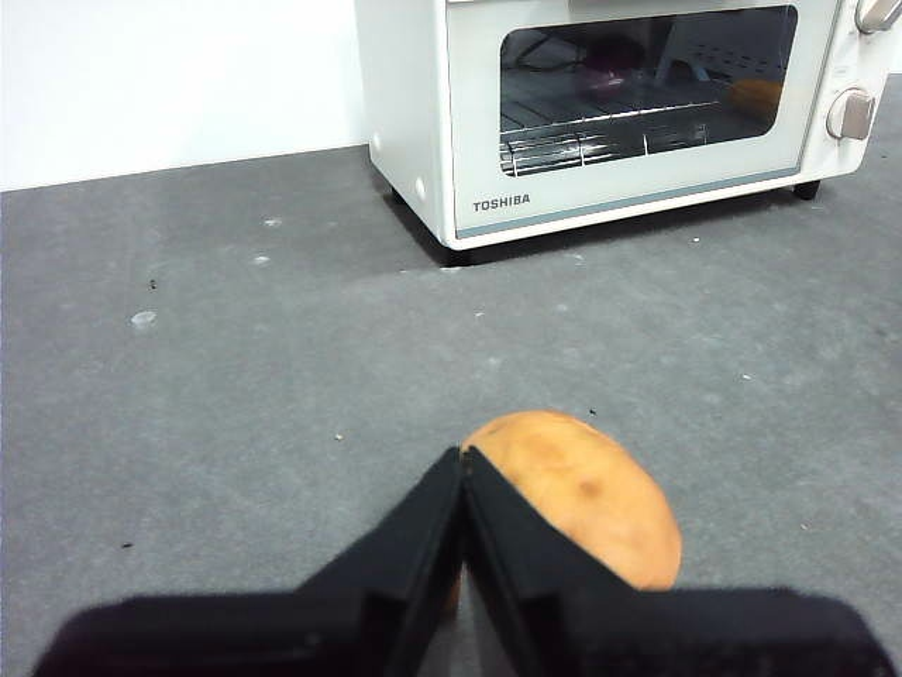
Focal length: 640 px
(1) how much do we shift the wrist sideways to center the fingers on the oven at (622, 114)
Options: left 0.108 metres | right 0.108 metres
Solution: right 0.108 metres
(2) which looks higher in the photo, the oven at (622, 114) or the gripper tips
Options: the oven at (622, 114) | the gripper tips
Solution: the oven at (622, 114)
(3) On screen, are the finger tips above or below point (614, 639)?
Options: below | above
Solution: above
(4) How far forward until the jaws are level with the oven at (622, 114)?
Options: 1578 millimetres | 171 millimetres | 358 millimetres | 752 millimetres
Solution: 358 millimetres
